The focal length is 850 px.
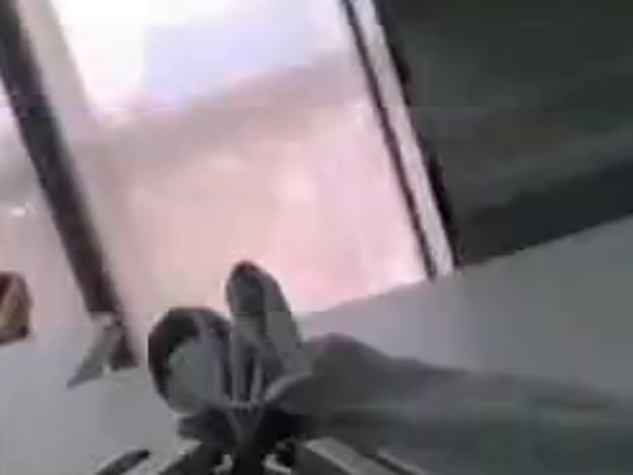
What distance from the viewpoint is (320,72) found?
167.3 centimetres

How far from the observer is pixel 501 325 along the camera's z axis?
1.675 feet

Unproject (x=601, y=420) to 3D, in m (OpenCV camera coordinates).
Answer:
(0.110, 0.072, 0.352)

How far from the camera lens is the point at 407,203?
171.6 centimetres

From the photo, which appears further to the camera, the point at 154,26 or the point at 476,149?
the point at 154,26

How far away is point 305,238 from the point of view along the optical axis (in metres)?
1.759

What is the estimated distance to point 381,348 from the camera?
528 mm

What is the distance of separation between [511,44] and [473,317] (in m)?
1.034

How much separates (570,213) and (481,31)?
34.3 centimetres

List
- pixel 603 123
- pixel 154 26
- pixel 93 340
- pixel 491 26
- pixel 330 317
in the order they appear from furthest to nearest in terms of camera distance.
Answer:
pixel 154 26
pixel 491 26
pixel 603 123
pixel 93 340
pixel 330 317

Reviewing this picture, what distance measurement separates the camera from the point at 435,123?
1.490 metres

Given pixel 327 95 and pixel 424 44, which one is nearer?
pixel 424 44

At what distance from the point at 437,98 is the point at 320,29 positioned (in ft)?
1.010

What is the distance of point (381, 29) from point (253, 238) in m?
0.818

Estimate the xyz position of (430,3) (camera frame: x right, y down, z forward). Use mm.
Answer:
(185, -393, 1449)

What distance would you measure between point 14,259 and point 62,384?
1.246 meters

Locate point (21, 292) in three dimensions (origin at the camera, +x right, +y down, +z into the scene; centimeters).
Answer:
(-53.6, 10.0, 147.4)

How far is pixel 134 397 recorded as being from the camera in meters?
0.577

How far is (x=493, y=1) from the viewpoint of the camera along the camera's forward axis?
1451mm

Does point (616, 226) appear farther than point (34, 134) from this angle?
No

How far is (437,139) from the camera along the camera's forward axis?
58.43 inches

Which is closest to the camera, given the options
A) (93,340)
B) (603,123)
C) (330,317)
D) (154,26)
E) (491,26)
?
(330,317)

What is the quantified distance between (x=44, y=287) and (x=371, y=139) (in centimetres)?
78.6
